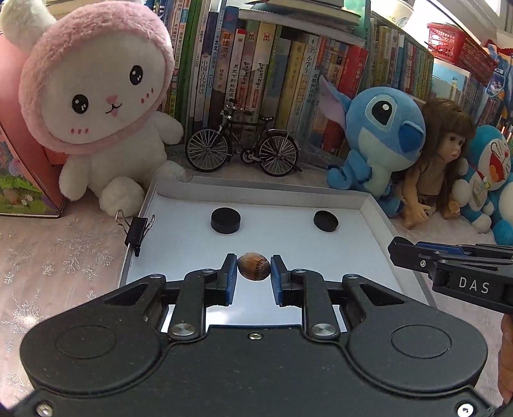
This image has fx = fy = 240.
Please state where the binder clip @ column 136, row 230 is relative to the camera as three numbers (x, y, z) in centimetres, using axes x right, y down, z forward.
-10.8, 2.6, 19.8
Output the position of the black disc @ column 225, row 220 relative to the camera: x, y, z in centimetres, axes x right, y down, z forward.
-3.2, 2.0, 26.1
